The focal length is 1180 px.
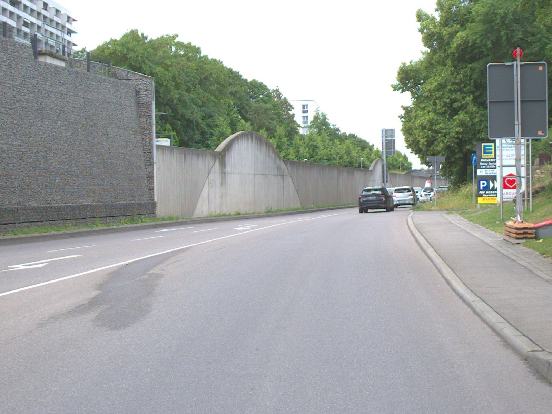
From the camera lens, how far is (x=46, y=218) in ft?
123

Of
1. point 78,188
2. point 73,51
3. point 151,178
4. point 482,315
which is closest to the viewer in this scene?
point 482,315

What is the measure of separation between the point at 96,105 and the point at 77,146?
113 inches

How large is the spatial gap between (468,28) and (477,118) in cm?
631

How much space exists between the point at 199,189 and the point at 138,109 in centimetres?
732

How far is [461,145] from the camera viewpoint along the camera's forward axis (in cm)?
6750

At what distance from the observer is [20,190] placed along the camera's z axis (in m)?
36.5

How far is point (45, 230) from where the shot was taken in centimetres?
3719

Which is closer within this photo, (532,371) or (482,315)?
(532,371)

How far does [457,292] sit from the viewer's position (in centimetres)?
1603

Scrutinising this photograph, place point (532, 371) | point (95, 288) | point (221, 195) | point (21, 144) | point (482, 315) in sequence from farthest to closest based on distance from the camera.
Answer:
point (221, 195), point (21, 144), point (95, 288), point (482, 315), point (532, 371)

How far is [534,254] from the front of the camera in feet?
71.3

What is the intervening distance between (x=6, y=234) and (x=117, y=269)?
1466 centimetres

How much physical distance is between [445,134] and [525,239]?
1731 inches

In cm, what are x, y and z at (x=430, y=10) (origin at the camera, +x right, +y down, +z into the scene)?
(929, -1177, 7116)

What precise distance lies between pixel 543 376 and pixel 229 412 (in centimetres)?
287

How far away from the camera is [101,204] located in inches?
1678

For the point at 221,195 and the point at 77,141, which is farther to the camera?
the point at 221,195

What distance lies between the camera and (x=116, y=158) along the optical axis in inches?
1772

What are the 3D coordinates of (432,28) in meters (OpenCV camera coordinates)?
(9.35, -10.54, 70.46)

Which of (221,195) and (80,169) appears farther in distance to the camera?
(221,195)

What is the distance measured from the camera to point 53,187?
38918mm

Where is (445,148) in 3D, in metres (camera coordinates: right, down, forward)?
(9.77, -3.32, 67.98)
